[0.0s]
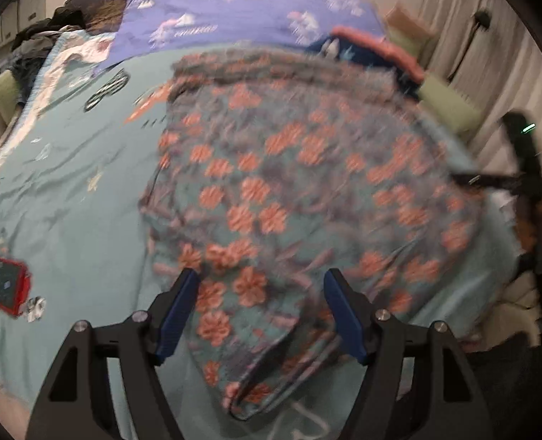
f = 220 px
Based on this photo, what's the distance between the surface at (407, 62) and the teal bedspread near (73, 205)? 72.9 cm
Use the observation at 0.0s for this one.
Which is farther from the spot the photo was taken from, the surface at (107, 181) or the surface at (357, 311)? the surface at (107, 181)
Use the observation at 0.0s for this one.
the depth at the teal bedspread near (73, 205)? 19.1 cm
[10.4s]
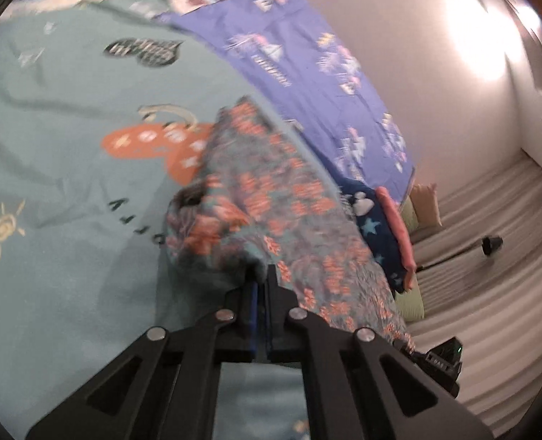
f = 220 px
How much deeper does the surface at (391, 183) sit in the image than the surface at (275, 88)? 55.4 cm
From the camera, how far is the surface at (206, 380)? 4.7 cm
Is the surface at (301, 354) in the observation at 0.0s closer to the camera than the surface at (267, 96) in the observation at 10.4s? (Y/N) Y
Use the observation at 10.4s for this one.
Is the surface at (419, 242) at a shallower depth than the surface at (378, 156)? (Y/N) N
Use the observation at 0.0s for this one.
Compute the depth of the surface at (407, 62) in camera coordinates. 36.8 cm
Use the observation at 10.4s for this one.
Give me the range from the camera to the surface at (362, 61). 95.1 cm
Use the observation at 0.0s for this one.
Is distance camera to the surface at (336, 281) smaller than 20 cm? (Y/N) Y
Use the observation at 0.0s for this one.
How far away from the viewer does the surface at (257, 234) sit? 13.5 cm
